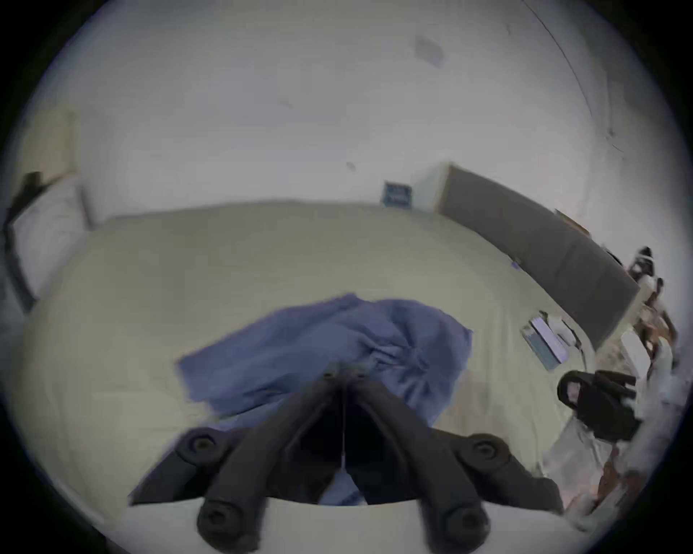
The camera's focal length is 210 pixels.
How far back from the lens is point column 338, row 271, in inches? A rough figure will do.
Roughly 19 inches.

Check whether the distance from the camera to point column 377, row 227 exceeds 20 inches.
yes

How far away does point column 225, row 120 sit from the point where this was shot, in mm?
Looks like 611 millimetres.

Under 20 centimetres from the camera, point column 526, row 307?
no

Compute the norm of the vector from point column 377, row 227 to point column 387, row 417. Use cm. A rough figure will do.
I get 75 centimetres.

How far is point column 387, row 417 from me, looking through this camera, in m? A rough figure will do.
Point column 387, row 417 sits about 0.06 metres away.

